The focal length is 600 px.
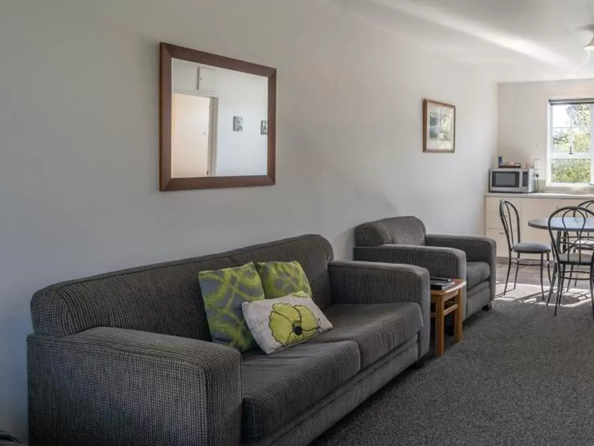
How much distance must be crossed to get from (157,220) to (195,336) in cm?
59

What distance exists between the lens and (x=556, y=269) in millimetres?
5235

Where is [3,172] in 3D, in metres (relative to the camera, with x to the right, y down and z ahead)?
(-1.06, -0.20, 2.51)

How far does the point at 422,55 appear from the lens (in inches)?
218

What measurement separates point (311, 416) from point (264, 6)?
2383 mm

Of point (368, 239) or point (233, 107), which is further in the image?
point (368, 239)

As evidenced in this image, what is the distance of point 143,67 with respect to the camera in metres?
2.99

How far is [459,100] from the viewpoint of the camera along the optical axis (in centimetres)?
638

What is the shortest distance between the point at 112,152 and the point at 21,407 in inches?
42.2

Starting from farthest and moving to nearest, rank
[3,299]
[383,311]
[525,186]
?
[525,186] → [383,311] → [3,299]

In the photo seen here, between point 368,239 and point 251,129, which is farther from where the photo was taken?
point 368,239

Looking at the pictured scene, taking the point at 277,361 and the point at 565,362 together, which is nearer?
the point at 277,361

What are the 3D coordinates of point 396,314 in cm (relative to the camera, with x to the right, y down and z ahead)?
(56, 50, 333)

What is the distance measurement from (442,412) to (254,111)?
197cm

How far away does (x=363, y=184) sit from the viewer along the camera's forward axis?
4.69 m

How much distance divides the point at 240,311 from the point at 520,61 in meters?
4.59

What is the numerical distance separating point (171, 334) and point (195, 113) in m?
1.14

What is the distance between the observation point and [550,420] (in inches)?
111

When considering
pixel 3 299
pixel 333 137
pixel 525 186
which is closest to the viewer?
pixel 3 299

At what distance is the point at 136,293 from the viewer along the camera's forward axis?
2753 mm

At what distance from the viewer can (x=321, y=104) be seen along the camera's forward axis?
419 cm

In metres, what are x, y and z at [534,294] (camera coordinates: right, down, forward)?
(2.25, 0.69, 5.46)

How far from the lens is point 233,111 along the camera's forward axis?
3.47 metres
